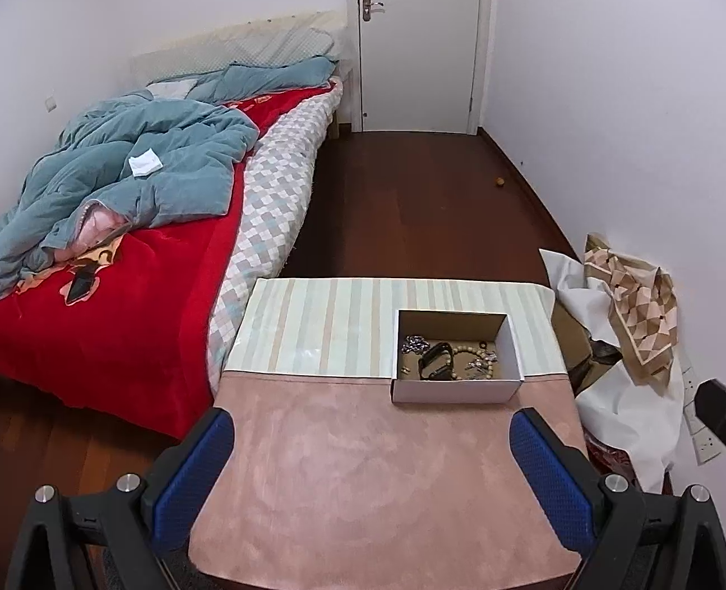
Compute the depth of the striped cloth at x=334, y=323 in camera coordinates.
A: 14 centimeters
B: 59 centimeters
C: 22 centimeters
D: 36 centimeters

B

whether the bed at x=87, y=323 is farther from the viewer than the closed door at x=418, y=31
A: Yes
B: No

B

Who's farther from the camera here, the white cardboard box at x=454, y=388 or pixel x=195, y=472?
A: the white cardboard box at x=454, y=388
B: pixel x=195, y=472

A

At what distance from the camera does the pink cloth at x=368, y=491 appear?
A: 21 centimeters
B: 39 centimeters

B

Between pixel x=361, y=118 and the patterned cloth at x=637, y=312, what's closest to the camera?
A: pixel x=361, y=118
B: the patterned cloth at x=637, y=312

B

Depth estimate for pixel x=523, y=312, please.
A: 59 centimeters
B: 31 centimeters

A

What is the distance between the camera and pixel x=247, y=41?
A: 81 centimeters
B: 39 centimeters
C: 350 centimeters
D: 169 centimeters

D

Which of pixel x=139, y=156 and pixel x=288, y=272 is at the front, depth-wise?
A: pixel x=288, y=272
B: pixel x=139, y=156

B

